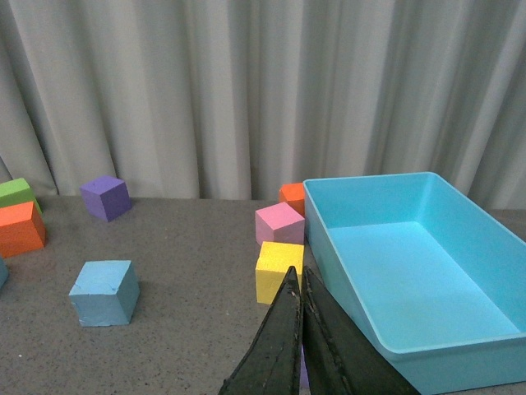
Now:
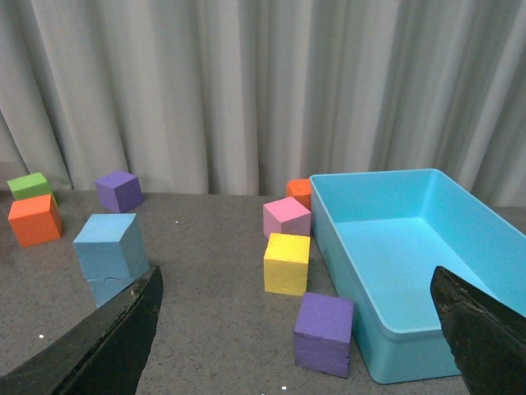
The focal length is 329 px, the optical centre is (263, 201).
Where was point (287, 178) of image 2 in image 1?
[280, 180]
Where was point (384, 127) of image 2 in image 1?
[378, 128]
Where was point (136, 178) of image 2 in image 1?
[124, 184]
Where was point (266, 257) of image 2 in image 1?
[258, 268]
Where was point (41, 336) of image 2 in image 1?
[20, 355]
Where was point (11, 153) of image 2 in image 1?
out of view
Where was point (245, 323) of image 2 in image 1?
[236, 338]
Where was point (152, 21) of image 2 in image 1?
[137, 20]
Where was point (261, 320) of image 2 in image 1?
[253, 334]
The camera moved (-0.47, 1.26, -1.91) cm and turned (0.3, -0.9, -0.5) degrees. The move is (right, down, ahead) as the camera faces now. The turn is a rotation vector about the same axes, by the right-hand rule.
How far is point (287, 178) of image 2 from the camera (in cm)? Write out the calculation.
Same point in image 1: (280, 180)
Lens distortion: small
Corrected for the turn = (280, 180) rotated by (-0.3, 0.9, 0.5) degrees = (285, 182)
Disparity in y = 182 - 178 = 4 px, too small to triangulate
Depth ≈ 72.8 cm
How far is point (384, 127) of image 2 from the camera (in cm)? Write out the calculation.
Same point in image 1: (378, 128)
Lens distortion: small
Corrected for the turn = (378, 128) rotated by (-0.3, 0.9, 0.5) degrees = (384, 130)
Disparity in y = 130 - 127 = 3 px, too small to triangulate
Depth ≈ 65.4 cm
